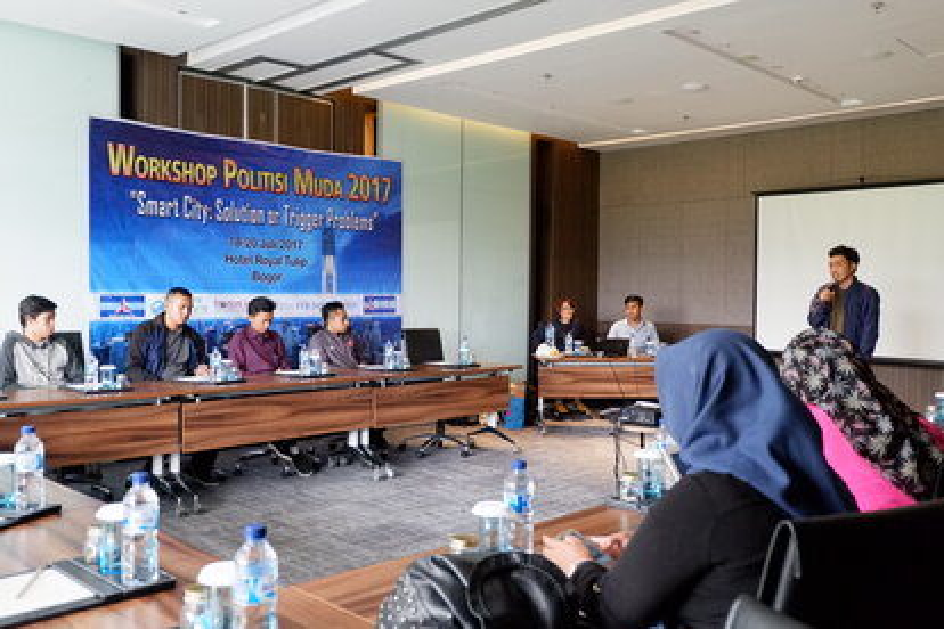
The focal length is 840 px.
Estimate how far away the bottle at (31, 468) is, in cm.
226.2
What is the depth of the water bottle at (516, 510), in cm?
191.6
